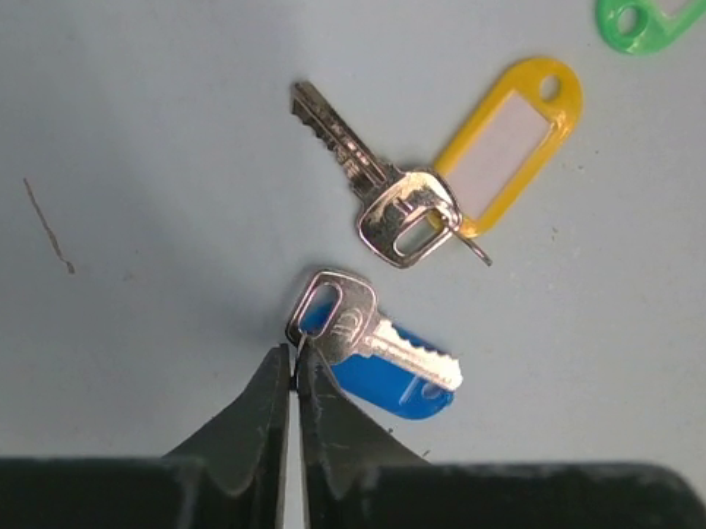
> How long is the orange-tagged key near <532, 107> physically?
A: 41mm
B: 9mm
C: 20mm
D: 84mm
A
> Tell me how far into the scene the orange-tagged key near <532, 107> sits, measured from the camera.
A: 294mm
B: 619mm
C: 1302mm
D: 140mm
D
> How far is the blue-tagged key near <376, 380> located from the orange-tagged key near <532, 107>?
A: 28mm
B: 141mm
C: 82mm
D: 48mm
C
